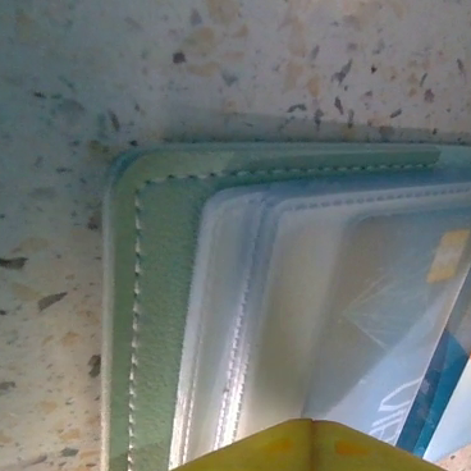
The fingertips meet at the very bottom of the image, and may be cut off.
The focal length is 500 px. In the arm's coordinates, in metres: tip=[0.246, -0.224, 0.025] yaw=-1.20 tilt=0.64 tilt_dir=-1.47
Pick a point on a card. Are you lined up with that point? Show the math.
Card: pixel (466, 330)
Spot straight below the gripper: (290, 421)
Gap right in the picture ≈ 0.051 m
Gap up in the picture ≈ -0.002 m
Picture right, in the arm's axes = (cos(yaw), sin(yaw)) = (cos(-1.20), sin(-1.20)) = (0.362, -0.932)
Picture up, in the arm's axes = (-sin(yaw), cos(yaw)) = (0.932, 0.362)
Move = gap right * picture right + gap up * picture up = 0.051 * (0.362, -0.932) + (-0.002) * (0.932, 0.362) = (0.017, -0.048) m
New position = tip + move = (0.246, -0.224) + (0.017, -0.048) = (0.263, -0.272) m
Distance to move = sqrt(0.017^2 + (-0.048)^2) = 0.051 m
Lined up (within 0.02 m)? 0.051 >= 0.02, so no
